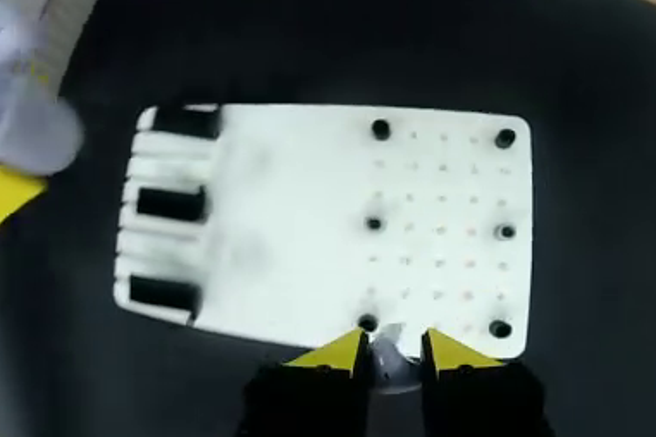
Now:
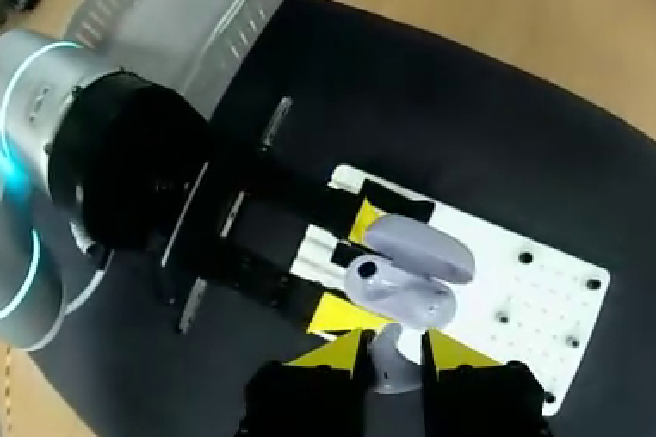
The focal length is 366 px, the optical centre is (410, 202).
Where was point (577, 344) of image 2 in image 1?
[513, 233]
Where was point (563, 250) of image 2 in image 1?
[441, 107]
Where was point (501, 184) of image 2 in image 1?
[330, 59]
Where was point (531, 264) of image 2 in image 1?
[393, 136]
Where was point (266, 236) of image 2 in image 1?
[96, 221]
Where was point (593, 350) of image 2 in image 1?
[542, 234]
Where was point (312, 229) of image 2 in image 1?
[128, 192]
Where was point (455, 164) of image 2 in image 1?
[268, 58]
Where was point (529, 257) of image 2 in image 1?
[386, 126]
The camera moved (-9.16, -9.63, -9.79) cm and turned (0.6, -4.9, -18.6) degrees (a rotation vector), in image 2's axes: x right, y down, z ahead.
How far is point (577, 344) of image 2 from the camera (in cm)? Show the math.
Same point in image 1: (513, 233)
Lens distortion: too large to triangulate
Depth by eye ~ 31.0 cm
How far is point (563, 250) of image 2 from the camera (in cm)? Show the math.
Same point in image 1: (441, 107)
Lens distortion: too large to triangulate
Depth by eye ~ 34.1 cm
